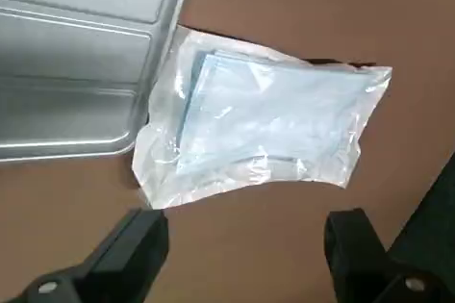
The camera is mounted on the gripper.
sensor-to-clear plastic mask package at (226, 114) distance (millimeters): 276
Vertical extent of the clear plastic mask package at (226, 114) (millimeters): 36
